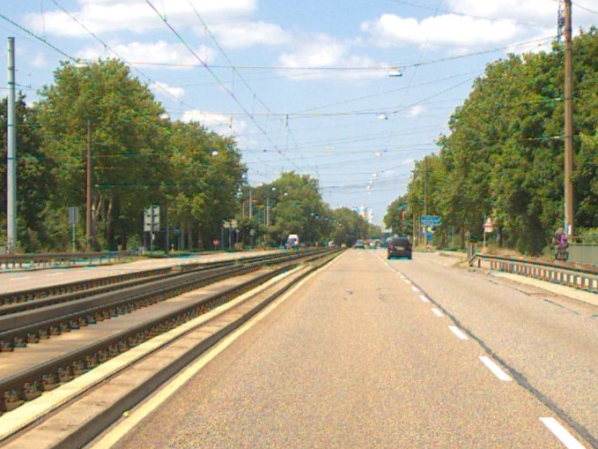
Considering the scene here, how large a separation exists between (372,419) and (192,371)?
4.19 metres

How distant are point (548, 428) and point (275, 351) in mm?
7280

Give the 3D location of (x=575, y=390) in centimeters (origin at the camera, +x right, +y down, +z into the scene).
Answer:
(265, 152, 1351)

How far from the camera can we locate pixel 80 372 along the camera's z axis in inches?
581

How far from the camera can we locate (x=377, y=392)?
43.1ft

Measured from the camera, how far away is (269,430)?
10.7m

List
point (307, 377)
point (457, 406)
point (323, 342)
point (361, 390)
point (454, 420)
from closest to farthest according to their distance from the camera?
point (454, 420), point (457, 406), point (361, 390), point (307, 377), point (323, 342)

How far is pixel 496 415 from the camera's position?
11.7 m

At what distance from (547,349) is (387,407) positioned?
21.7 ft

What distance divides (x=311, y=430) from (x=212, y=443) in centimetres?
90

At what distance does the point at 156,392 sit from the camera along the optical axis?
13.3m

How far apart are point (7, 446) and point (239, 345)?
9.41 m

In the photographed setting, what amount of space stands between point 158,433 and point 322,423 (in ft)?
4.25

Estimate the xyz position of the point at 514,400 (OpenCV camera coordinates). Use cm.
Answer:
(193, 150, 1268)

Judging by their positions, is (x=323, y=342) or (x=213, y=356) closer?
(x=213, y=356)

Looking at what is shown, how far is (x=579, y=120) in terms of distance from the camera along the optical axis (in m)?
65.9

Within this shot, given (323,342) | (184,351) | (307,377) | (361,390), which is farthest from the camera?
(323,342)

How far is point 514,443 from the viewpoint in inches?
394

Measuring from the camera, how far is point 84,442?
32.6ft

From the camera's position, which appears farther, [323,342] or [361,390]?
[323,342]

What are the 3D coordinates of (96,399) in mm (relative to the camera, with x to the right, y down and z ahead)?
(-1633, 1341, 11622)

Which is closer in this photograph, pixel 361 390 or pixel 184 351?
pixel 361 390

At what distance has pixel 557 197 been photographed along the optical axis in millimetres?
73299
